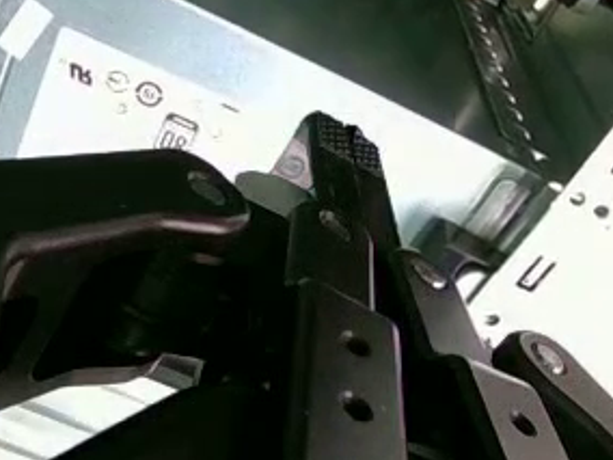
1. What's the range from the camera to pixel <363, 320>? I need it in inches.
around 3.9 inches
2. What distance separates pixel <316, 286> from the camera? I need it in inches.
around 3.9 inches
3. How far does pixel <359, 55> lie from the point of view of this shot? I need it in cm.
around 22.3 centimeters
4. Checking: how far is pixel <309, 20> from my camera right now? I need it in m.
around 0.225 meters
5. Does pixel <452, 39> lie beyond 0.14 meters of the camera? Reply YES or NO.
YES
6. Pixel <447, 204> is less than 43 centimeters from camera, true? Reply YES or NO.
YES
